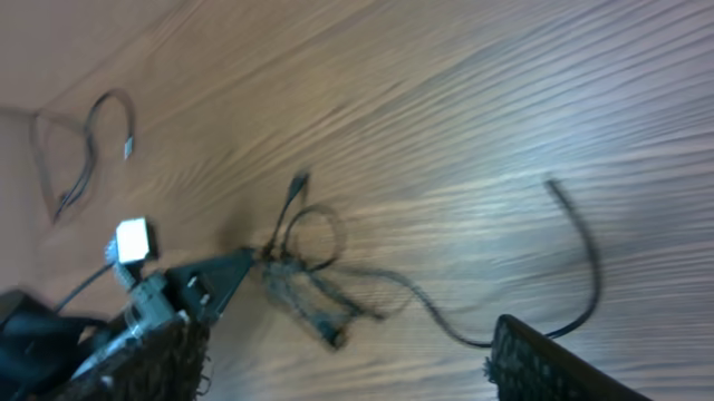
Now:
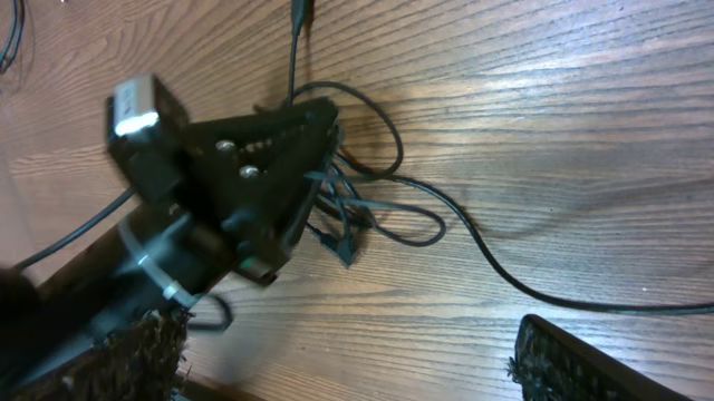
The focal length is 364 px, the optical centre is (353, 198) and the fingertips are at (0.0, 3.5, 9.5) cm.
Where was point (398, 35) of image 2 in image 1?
[363, 174]
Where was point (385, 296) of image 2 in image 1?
[367, 367]
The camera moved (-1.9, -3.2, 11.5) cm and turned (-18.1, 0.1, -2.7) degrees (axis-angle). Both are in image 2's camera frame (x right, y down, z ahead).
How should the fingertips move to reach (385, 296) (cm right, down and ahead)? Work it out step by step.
Same point in image 1: (367, 367)
Lens distortion: small
Without the rotation = (367, 367) rotated by (18.1, -0.1, 2.7) degrees = (360, 242)
Disparity in y = 242 - 296 = -54 px
Pixels from centre = 242 - 198 = 44 px
Depth = (focal length × move down - pixels from centre × move ahead) / disparity = (364 × (-3.2) - 44 × 11.5) / (-54) = (-1164.8 - 506) / (-54) = -1670.8 / (-54) = 30.9 cm
Right of the camera = (x - centre x) × depth / focal length = (385 - 353) × 30.9 / 364 = 2.7 cm
Down from the camera = (y - centre y) × depth / focal length = (296 - 198) × 30.9 / 364 = 8.3 cm
From the fingertips = (right, down, depth) - fingertips = (2.7, 8.3, 30.9) - (0.0, 3.5, 9.5) = (2.7, 4.8, 21.4) cm
Between the fingers? no
